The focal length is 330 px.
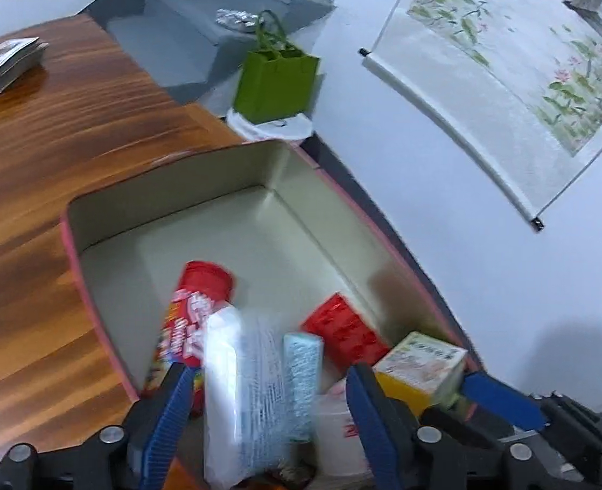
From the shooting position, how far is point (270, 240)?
26.3 cm

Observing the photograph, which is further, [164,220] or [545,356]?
[545,356]

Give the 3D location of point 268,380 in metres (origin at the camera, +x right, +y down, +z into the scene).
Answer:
(-0.015, 0.064, 0.147)

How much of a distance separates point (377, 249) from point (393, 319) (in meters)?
0.056

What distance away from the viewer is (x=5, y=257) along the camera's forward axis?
0.549ft

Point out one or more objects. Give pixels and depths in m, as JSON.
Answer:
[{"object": "white packet", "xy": [240, 399], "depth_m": 0.132}, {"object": "wooden table", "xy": [4, 151], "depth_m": 0.214}]

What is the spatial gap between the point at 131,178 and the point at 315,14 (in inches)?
48.63

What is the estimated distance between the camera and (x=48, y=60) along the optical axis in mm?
322

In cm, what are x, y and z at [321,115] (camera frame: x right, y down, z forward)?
(9.4, -54.0, 129.8)

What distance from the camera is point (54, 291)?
6.78 inches

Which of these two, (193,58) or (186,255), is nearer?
(186,255)

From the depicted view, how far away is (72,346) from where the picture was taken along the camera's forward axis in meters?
0.159

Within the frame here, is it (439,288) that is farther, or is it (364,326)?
(439,288)

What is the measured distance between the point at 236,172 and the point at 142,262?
0.331ft

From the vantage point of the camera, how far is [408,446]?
6.9 cm

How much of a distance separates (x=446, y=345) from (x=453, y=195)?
0.897 m

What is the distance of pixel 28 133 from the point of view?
23.7cm

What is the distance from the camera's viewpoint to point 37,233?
0.189m
